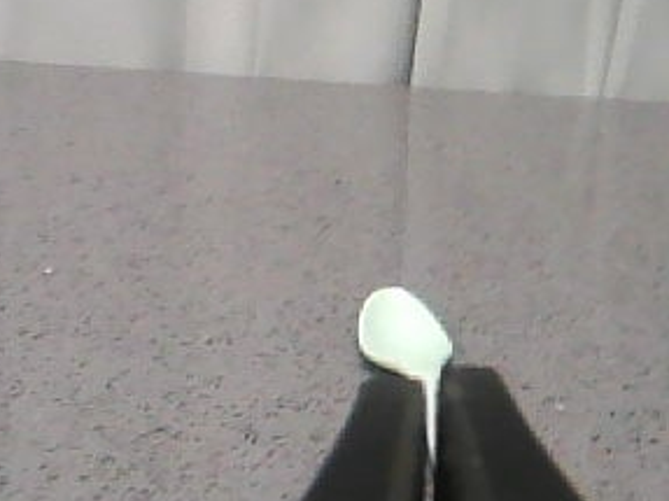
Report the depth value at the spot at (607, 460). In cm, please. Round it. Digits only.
37
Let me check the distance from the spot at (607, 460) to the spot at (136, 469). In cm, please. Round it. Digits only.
15
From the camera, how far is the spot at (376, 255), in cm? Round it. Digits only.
51
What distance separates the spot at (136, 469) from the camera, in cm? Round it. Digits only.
36
